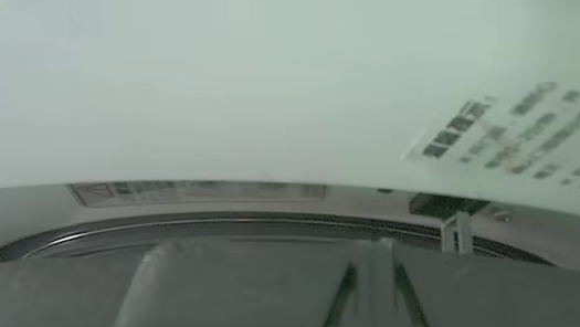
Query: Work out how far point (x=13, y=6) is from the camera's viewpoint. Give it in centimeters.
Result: 10 centimeters
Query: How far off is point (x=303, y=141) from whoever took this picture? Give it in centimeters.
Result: 13 centimeters
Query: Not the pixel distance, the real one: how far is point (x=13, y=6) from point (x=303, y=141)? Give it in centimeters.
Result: 6 centimeters
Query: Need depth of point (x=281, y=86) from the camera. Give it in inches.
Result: 5 inches
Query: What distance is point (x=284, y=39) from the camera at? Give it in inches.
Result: 4 inches
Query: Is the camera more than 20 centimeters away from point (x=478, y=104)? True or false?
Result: false
